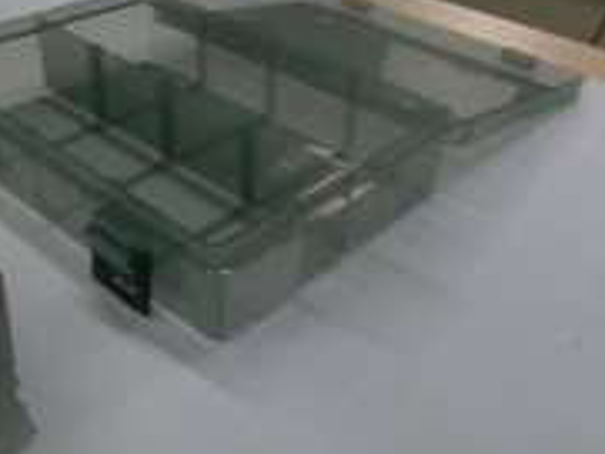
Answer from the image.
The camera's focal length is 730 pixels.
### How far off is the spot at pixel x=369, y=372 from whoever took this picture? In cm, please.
~22.5 centimetres

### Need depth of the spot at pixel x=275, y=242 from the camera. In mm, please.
~223 millimetres

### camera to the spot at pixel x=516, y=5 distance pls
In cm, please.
~158.0 centimetres

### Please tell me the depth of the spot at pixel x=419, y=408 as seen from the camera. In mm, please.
~214 millimetres

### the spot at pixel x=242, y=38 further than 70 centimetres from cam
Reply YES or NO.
NO

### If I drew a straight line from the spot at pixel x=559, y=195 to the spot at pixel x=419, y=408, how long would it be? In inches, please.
~5.6 inches

